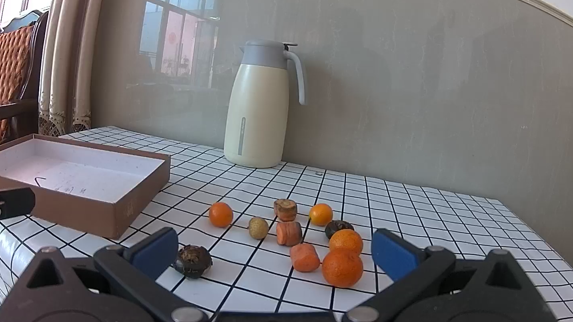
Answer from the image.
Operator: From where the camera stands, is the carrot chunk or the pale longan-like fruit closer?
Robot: the carrot chunk
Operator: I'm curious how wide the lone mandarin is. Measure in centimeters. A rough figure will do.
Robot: around 3 centimeters
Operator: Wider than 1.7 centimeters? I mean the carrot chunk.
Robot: yes
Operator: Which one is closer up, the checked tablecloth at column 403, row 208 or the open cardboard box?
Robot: the open cardboard box
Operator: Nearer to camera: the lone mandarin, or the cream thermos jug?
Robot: the lone mandarin
